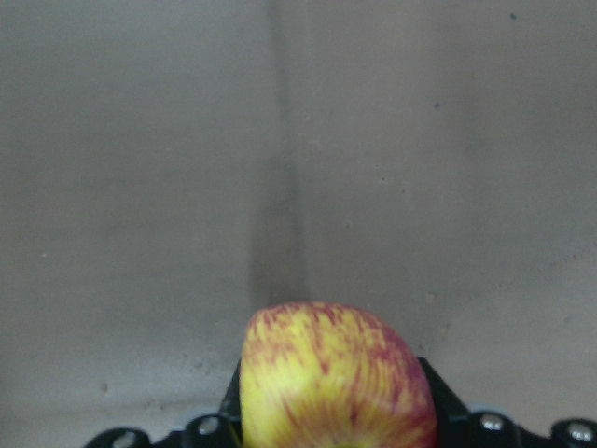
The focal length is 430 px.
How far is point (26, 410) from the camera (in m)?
0.18
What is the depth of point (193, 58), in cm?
17.8
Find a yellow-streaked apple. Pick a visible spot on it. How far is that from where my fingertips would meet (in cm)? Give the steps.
Where the fingertips would meet: pixel (332, 381), depth ≈ 16.0 cm
Yellow-streaked apple: pixel (332, 380), depth ≈ 10.3 cm
Ahead = object depth - fingertip depth = 10.3 - 16.0 = -5.7 cm
Right of the fingertips ≈ -0.4 cm
Down from the fingertips ≈ -2.1 cm
Total distance = √(ahead² + right² + down²) = √((-5.7)² + (-0.4)² + (-2.1)²) = 6.1 cm
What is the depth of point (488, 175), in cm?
17.7
